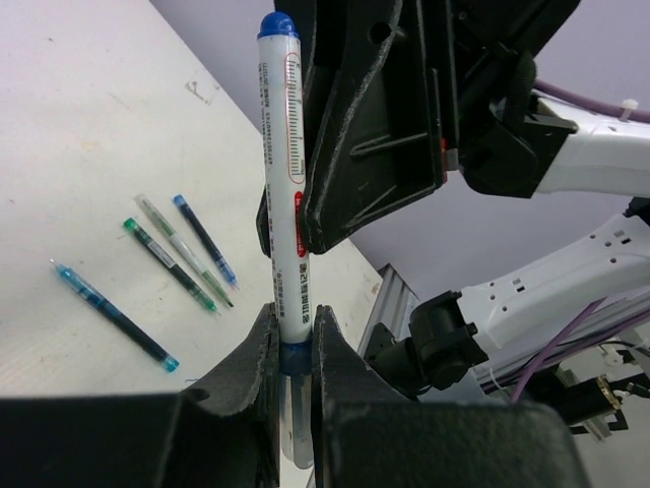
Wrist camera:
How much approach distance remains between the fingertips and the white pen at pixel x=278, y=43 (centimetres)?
2.5 cm
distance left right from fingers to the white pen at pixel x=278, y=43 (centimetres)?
left 0.5 cm
